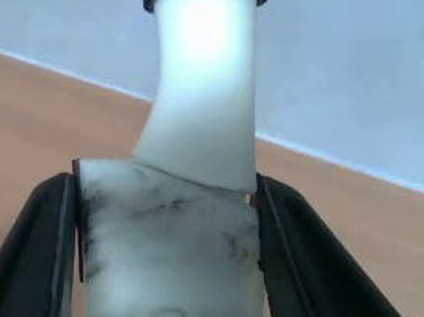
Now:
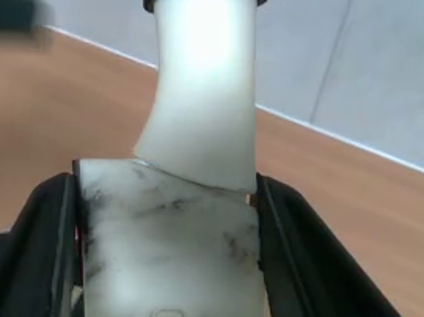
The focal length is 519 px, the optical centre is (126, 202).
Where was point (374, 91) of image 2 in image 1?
[256, 84]
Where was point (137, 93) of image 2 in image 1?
[35, 99]
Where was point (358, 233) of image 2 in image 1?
hidden
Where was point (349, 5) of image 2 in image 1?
hidden
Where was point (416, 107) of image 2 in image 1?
[296, 97]
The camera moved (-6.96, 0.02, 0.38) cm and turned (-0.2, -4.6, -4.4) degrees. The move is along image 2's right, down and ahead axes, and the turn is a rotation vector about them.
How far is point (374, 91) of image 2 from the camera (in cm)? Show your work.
Same point in image 1: (256, 84)
Lens distortion: small
With the camera's turn undone = (256, 84) rotated by (0.2, 4.6, 4.4) degrees = (310, 91)
Disparity in x = 310 - 374 = -64 px
Pixels from centre = 310 - 126 = 184 px
Depth = (focal length * move right - pixels from centre * move ahead) / disparity = (519 * (-6.96) - 184 * 0.38) / (-64) = (-3612.24 - 69.92) / (-64) = -3682.16 / (-64) = 57.5 cm
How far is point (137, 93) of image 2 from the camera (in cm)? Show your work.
Same point in image 1: (35, 99)
Lens distortion: small
With the camera's turn undone = (35, 99) rotated by (0.2, 4.6, 4.4) degrees = (85, 93)
Disparity in x = 85 - 137 = -52 px
Pixels from centre = 85 - 126 = -41 px
Depth = (focal length * move right - pixels from centre * move ahead) / disparity = (519 * (-6.96) - (-41) * 0.38) / (-52) = (-3612.24 - (-15.58)) / (-52) = -3596.66 / (-52) = 69.2 cm
